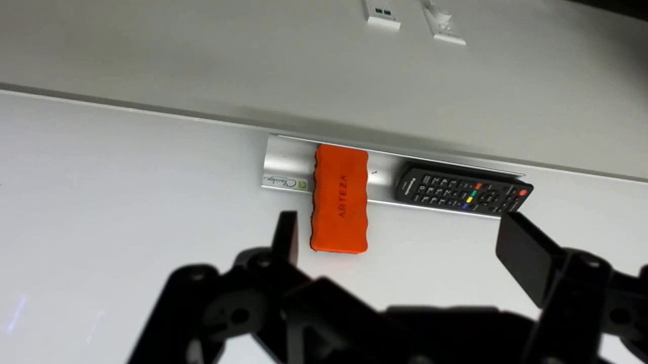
Prompt: The orange eraser — how wide is it in reality? [cm]
Response: around 5.5 cm

Prompt: What's the spatial distance between the orange eraser at <340, 221> and the black remote at <439, 186>? [cm]
Response: around 13.1 cm

Prompt: Give an estimate of the overall length of the orange eraser. [cm]
Response: around 11.0 cm

